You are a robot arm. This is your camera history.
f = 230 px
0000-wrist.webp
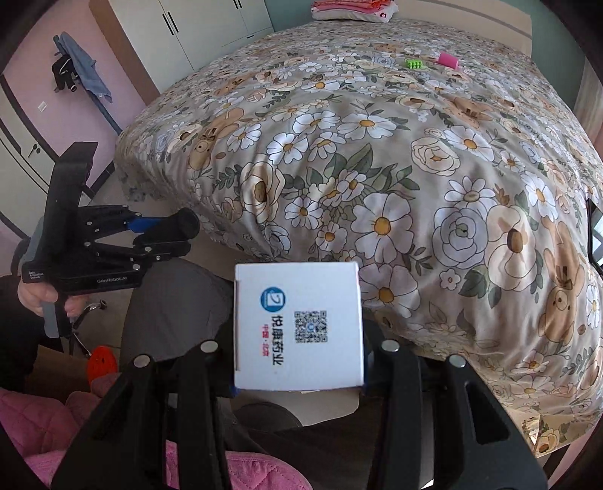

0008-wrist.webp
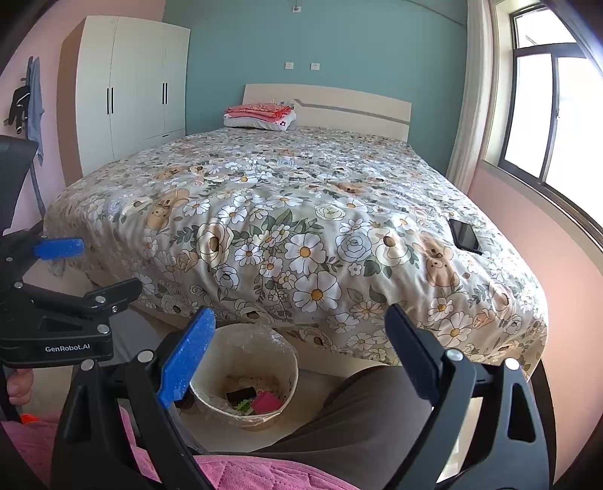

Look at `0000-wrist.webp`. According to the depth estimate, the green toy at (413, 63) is 15.8 in from the camera.
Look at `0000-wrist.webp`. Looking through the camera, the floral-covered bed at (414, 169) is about 8.9 in away.
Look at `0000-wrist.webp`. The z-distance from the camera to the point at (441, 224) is 8.0 in.
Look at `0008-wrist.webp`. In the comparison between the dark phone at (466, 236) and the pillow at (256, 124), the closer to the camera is the dark phone.
